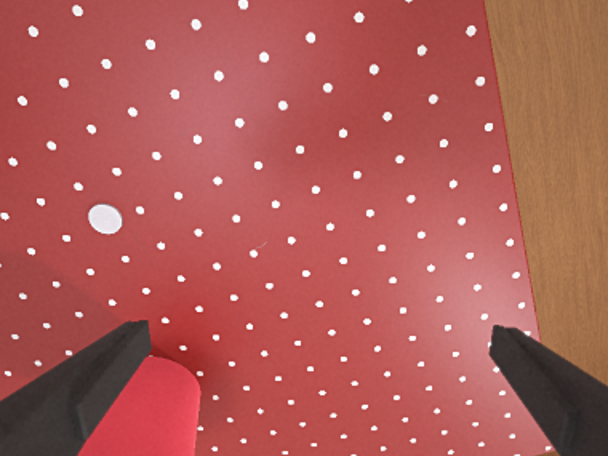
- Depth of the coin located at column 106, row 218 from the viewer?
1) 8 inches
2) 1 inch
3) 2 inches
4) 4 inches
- 1
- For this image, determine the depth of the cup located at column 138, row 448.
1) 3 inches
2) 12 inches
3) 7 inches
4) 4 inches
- 3
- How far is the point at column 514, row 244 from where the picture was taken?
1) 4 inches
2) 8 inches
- 2
